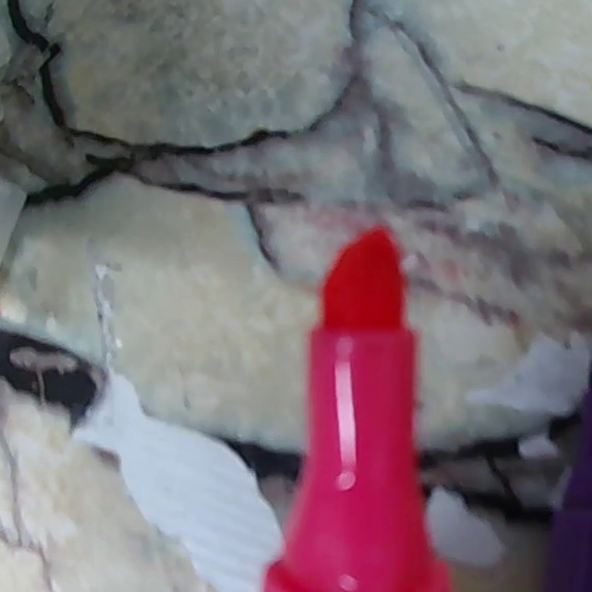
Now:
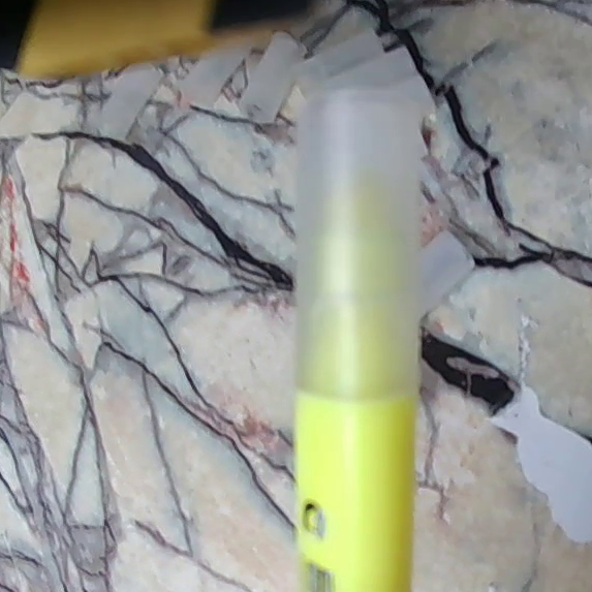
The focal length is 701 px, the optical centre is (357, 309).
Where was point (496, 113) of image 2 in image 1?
out of view
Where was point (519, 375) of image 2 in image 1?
[104, 358]
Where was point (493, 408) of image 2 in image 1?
[75, 417]
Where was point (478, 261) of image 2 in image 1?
[33, 198]
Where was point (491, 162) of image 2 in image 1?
[50, 52]
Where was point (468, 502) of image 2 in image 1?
[77, 564]
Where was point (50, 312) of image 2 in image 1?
out of view
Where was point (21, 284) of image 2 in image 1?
out of view
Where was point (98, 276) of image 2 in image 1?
out of view
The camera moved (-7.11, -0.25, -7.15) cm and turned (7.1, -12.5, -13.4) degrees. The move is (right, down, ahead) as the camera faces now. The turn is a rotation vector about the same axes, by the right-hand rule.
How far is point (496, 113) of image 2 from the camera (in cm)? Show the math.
Match in image 1: out of view, so can't triangulate
Estimated depth ≈ 23.9 cm
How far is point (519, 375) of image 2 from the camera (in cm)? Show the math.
Match in image 1: (104, 358)
Lens distortion: too large to triangulate
Estimated depth ≈ 20.4 cm
